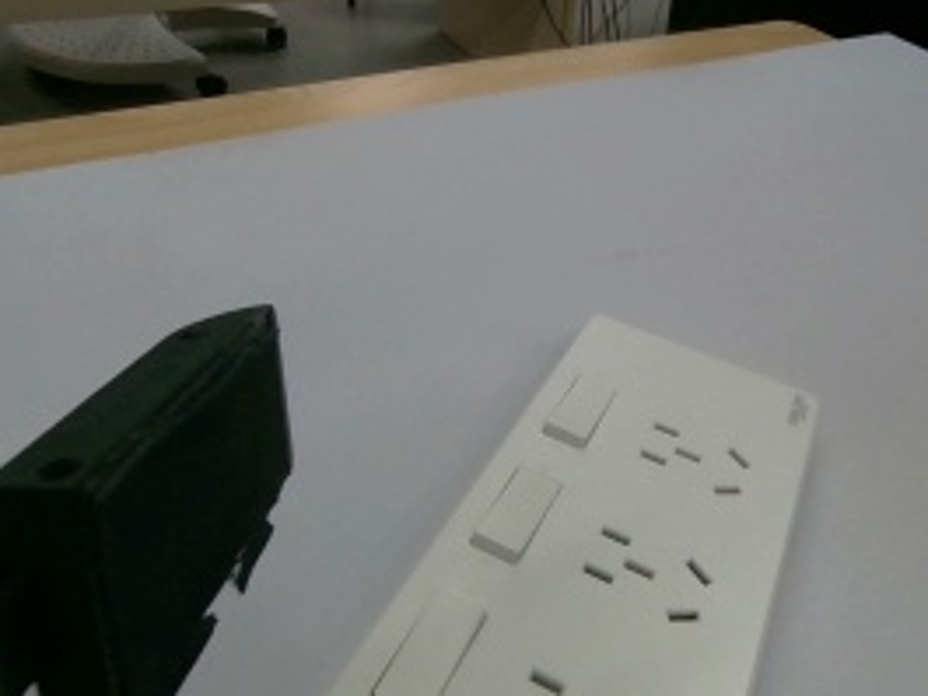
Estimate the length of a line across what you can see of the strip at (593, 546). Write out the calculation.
True size ≈ 8.5 cm
Endpoints: (456, 511), (771, 591)
Size in pixels = √((771 - 456)² + (591 - 511)²) = 325 px
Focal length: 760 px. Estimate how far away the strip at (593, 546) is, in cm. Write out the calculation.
Distance = focal length · true size / size in pixels = 760 · 8.5 / 325 = 19.9 cm
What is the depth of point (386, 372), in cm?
27.8
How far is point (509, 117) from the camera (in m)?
0.454
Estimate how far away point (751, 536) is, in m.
0.209
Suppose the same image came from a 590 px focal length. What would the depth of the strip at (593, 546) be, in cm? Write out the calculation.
Distance = focal length · true size / size in pixels = 590 · 8.5 / 325 = 15.4 cm
